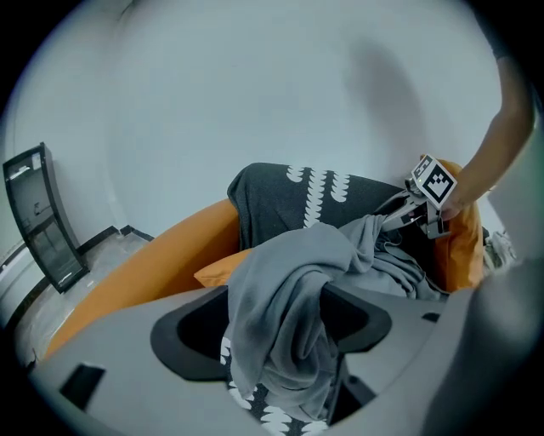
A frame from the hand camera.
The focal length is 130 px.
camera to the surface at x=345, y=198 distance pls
34.3 cm
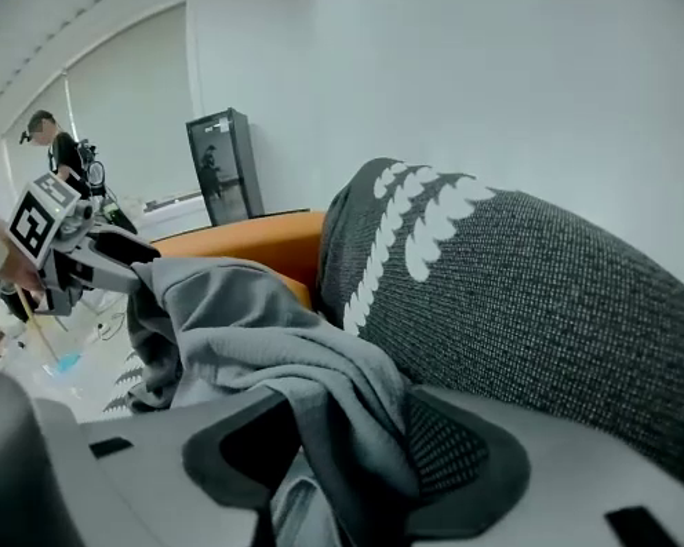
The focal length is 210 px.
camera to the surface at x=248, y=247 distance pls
42.5 cm
